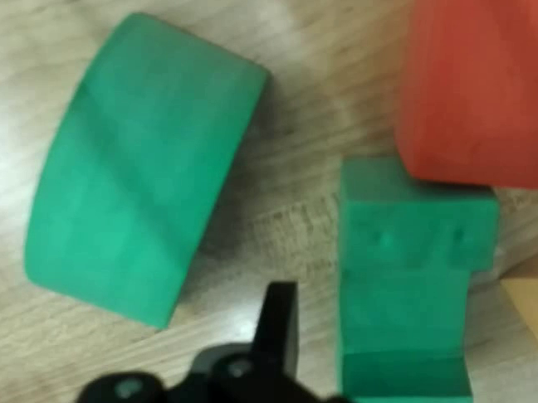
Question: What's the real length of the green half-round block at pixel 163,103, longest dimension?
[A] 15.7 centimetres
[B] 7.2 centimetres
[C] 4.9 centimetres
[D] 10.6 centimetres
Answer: [B] 7.2 centimetres

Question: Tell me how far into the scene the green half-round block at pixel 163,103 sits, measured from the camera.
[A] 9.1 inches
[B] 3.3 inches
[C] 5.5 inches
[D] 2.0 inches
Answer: [C] 5.5 inches

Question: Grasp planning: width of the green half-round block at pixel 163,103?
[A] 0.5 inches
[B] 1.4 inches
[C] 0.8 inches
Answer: [B] 1.4 inches

